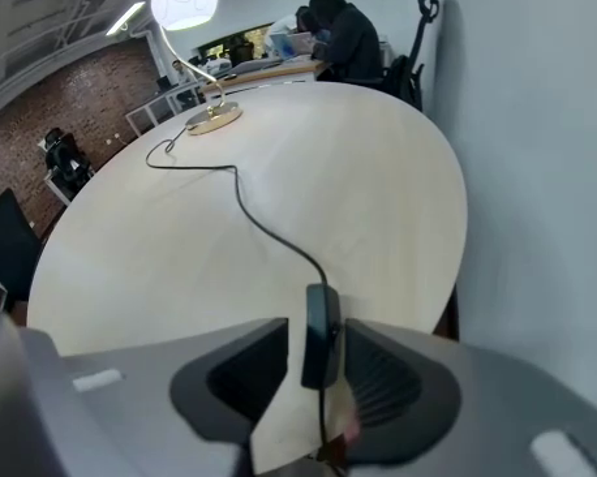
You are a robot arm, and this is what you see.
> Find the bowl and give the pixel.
Not found.
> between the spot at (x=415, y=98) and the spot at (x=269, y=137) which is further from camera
The spot at (x=415, y=98).
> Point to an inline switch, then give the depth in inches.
(x=322, y=332), 4.3 inches
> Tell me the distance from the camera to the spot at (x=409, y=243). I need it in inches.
Approximately 6.1 inches.
